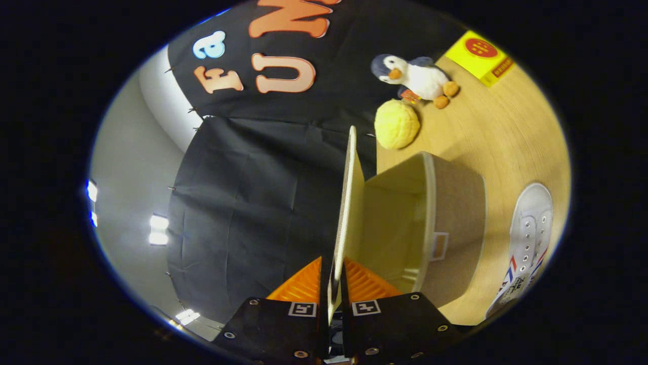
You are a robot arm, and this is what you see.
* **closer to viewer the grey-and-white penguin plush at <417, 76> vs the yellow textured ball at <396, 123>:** grey-and-white penguin plush
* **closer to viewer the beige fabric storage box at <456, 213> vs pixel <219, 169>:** beige fabric storage box at <456, 213>
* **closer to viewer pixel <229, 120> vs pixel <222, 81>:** pixel <222, 81>
